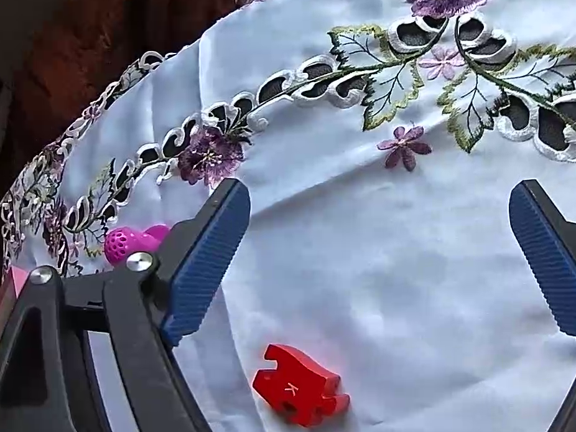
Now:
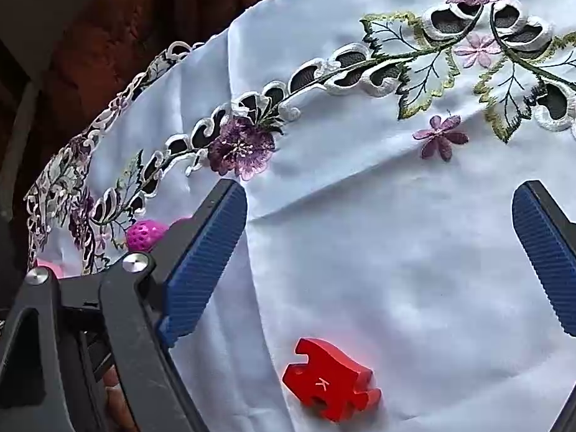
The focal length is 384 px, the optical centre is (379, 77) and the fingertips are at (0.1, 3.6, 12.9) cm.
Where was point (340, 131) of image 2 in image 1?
[306, 141]
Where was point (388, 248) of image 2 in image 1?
[352, 257]
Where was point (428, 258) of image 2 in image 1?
[392, 266]
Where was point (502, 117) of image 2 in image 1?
[464, 128]
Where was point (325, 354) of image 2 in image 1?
[294, 360]
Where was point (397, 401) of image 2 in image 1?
[364, 407]
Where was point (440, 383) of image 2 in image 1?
[406, 388]
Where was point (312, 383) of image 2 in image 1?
[281, 388]
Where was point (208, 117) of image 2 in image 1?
[179, 127]
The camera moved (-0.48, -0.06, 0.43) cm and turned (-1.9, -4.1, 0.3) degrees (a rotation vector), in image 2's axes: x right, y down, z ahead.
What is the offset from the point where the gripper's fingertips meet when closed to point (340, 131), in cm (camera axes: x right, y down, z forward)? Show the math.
In image 1: (306, 141)
Lens distortion: small
Without the rotation = (306, 141) rotated by (1.9, 4.1, -0.3) degrees = (335, 128)
Disparity in x = 335 − 340 = -5 px, too small to triangulate
Depth ≈ 23.4 cm
Right of the camera = (x − centre x) × depth ÷ focal length = (340 − 379) × 23.4 ÷ 384 = -2.4 cm
Down from the camera = (y − centre y) × depth ÷ focal length = (131 − 77) × 23.4 ÷ 384 = 3.3 cm
From the fingertips = (right, down, depth) − fingertips = (-2.4, 3.3, 23.4) − (0.1, 3.6, 12.9) = (-2.5, -0.3, 10.5) cm
Is that point where the fingertips would close? no
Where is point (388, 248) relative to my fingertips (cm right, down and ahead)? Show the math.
In image 1: (352, 257)
Lens distortion: too large to triangulate
Depth ≈ 18.3 cm
Right of the camera ≈ 0.5 cm
Down from the camera ≈ 8.8 cm
From the fingertips = (right, down, depth) − fingertips = (0.5, 8.8, 18.3) − (0.1, 3.6, 12.9) = (0.4, 5.2, 5.4) cm
Is that point where the fingertips would close? no
